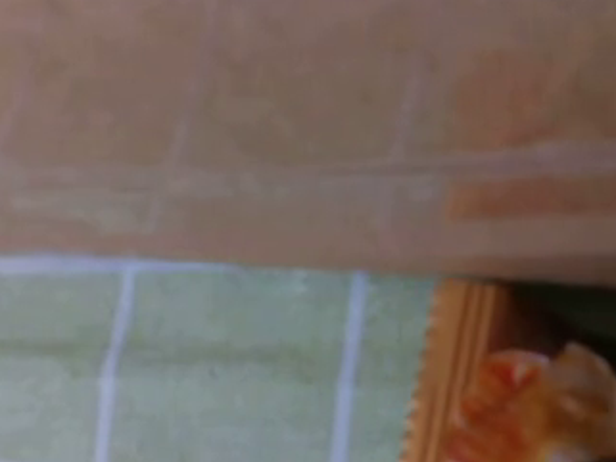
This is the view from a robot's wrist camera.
How far does the camera sit from pixel column 284, row 35? 0.105 meters.
Of the two, pixel column 511, row 388 and pixel column 202, row 242, which one is farther back? Pixel column 202, row 242 is further away.
At what distance from the camera does pixel column 10, row 71 appear? Looks like 0.123 meters.
How far away from the viewer does pixel column 582, row 261 sit? It's 0.153 meters away.
Estimate the distance between the camera and pixel column 244, row 62. About 0.113 meters.
distance from pixel column 244, row 62 to pixel column 582, row 261? roughly 0.062 meters
